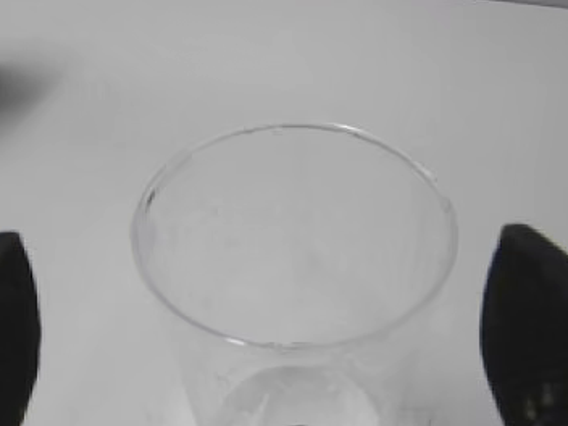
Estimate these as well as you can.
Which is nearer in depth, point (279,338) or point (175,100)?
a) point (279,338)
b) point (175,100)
a
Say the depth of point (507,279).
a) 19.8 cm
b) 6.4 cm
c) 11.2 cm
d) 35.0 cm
c
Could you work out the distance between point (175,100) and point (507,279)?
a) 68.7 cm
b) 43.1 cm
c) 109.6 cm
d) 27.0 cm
d
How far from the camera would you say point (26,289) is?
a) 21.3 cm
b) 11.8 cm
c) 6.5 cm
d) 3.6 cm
b
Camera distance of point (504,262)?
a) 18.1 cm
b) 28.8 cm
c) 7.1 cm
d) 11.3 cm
d
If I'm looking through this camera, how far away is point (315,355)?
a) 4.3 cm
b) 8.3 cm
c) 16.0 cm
c
